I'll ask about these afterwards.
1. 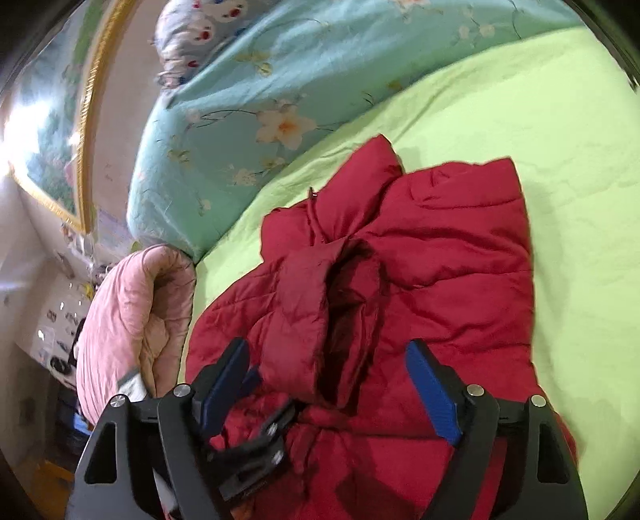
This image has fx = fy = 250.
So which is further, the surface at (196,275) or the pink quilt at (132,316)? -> The surface at (196,275)
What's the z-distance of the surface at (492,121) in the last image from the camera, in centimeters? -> 19.2 centimeters
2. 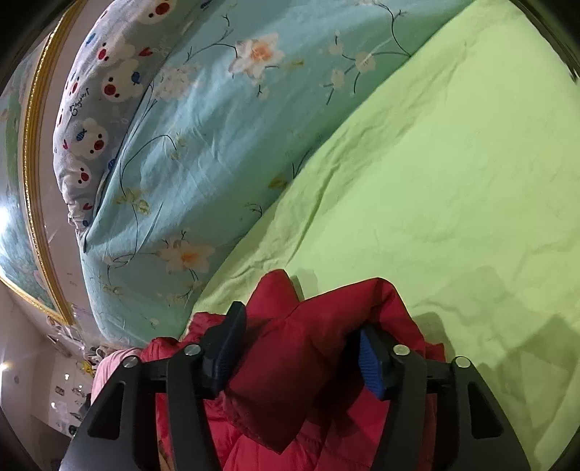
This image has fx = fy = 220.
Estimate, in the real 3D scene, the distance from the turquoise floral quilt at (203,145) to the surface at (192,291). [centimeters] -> 30.2 centimeters
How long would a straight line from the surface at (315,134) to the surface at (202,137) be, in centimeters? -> 13.9 centimeters
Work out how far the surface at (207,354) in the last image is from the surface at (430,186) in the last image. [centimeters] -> 19.2 centimeters
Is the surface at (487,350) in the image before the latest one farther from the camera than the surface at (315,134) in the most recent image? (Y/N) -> N
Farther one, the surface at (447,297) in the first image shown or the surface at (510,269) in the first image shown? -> The surface at (447,297) in the first image shown
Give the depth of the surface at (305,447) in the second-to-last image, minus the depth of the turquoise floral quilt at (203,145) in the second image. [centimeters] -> -5.4 centimeters
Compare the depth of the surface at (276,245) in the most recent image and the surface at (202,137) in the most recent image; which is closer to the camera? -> The surface at (202,137) in the most recent image
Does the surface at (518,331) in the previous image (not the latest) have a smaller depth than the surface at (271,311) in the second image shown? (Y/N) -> Y
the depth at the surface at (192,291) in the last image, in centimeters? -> 42.4 centimeters
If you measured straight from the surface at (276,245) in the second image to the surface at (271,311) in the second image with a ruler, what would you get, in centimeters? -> 11.6 centimeters
